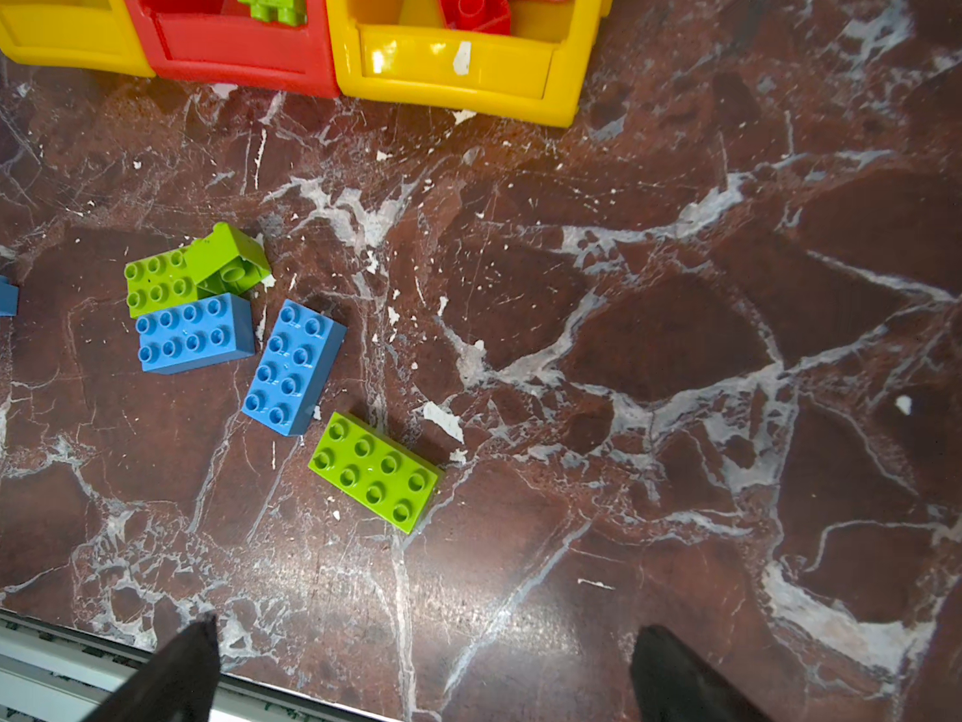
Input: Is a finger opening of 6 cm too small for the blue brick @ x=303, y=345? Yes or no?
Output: No
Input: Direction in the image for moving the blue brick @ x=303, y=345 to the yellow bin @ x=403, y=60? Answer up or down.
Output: Up
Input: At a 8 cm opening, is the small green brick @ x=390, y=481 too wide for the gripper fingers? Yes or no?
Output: No
